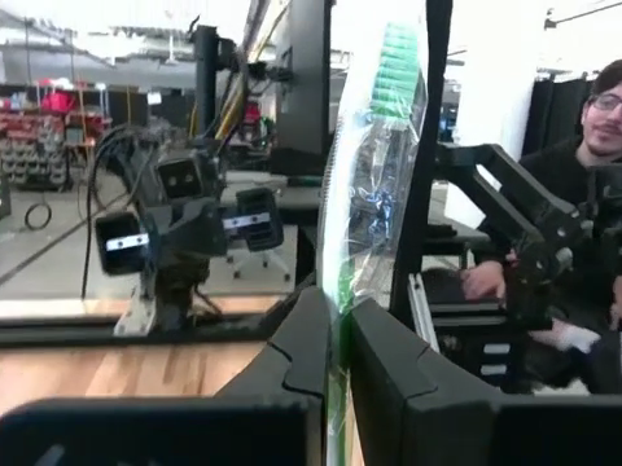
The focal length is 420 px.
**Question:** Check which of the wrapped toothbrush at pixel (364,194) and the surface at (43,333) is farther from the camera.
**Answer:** The surface at (43,333)

